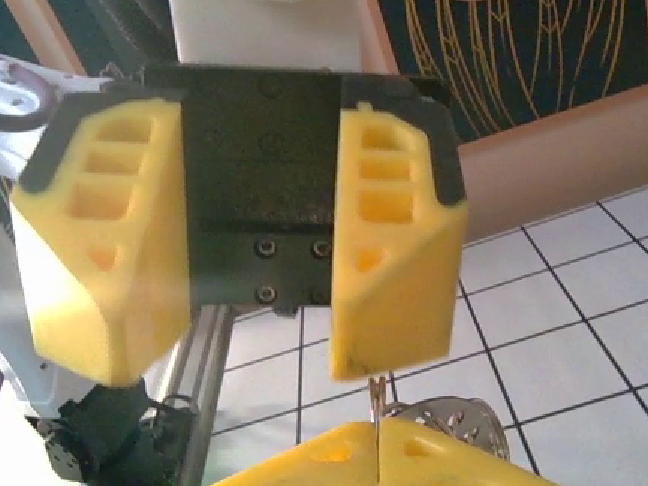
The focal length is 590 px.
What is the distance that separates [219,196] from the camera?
0.539ft

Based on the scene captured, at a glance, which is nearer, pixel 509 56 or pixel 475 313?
pixel 475 313

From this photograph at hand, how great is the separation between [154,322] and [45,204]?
0.029m

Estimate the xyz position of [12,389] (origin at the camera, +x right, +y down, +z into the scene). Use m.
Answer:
(-0.254, 0.120, 0.501)

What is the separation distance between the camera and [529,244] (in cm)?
70.9

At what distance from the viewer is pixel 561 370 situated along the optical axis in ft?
1.722

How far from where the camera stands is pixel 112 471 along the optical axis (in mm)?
530

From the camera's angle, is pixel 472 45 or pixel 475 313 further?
pixel 472 45

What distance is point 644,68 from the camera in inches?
28.06

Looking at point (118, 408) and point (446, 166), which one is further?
point (118, 408)

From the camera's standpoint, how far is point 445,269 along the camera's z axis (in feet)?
0.353

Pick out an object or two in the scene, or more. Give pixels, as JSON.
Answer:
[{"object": "keyring", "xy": [457, 422]}]

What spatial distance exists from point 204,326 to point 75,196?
0.724 metres

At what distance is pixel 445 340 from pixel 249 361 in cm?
62.2

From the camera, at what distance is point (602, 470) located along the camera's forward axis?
0.429 metres

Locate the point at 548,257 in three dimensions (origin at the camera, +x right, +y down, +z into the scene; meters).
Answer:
(0.262, 0.017, 0.672)

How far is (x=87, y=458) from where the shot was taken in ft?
1.660

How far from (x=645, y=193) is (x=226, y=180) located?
69.4 centimetres
